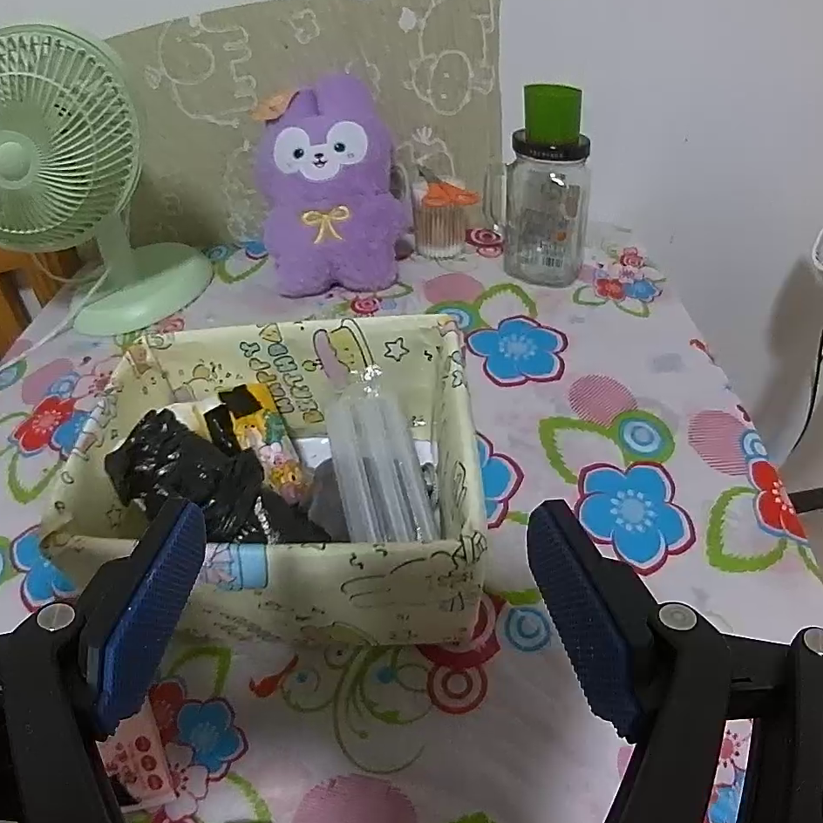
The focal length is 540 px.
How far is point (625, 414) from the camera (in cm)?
35.4
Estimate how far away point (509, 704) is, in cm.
21.5
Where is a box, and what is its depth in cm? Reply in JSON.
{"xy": [336, 591], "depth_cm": 19.7}
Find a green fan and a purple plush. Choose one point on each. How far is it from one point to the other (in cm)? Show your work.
Green fan: pixel (31, 114), depth ≈ 32.9 cm
Purple plush: pixel (323, 162), depth ≈ 47.5 cm
Gap across the image ≈ 22.3 cm
Depth gap = 47.5 - 32.9 = 14.6 cm
Total distance = sqrt(gap across the image^2 + depth gap^2) = sqrt(22.3^2 + 14.6^2) = 26.7 cm
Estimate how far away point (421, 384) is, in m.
0.322
